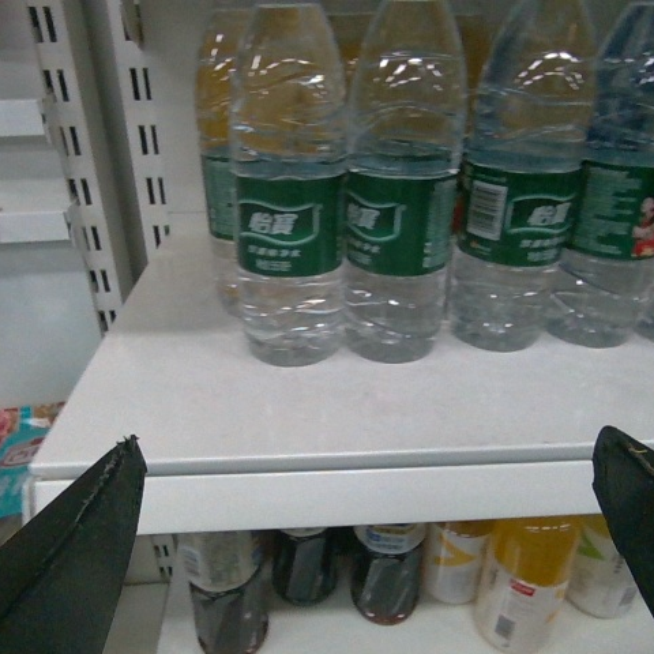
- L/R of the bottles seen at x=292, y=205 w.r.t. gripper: left
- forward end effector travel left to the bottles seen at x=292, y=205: 8.3 in
